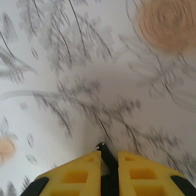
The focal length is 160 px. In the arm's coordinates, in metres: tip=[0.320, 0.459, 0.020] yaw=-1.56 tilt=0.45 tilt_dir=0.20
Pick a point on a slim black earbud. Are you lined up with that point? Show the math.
Slim black earbud: pixel (105, 153)
Spot straight below the gripper: (109, 157)
Offset right in the picture ≈ -0.002 m
Offset up in the picture ≈ 0.003 m
Picture right, in the arm's axes = (cos(yaw), sin(yaw)) = (cos(-1.56), sin(-1.56)) = (0.011, -1.000)
Picture up, in the arm's axes = (-sin(yaw), cos(yaw)) = (1.000, 0.011)
Move = offset right × picture right + offset up × picture up = -0.002 × (0.011, -1.000) + 0.003 × (1.000, 0.011) = (0.003, 0.002) m
Target = tip + move = (0.320, 0.459) + (0.003, 0.002) = (0.323, 0.461) m
Distance to move = √(0.003² + 0.002²) = 0.004 m
Lined up (within 0.02 m)? 0.004 < 0.02, so yes
